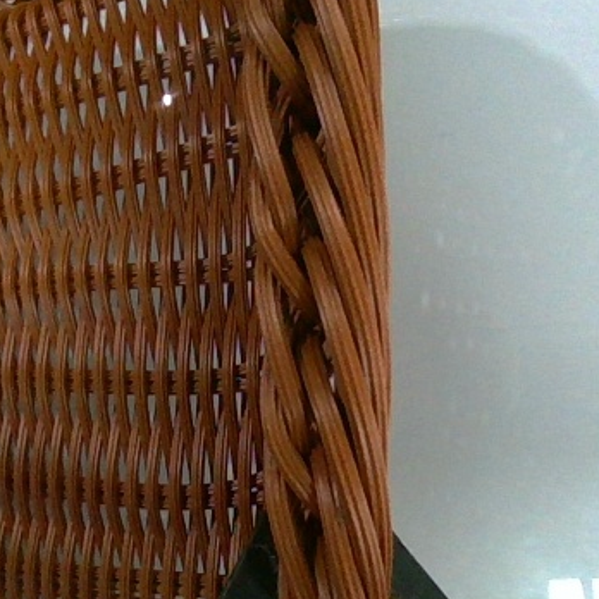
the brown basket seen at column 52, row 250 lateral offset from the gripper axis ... 61 millimetres to the left.
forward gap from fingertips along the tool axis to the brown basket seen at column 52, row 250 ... 84 millimetres.
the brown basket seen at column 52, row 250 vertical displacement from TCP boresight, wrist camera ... 13 millimetres up.
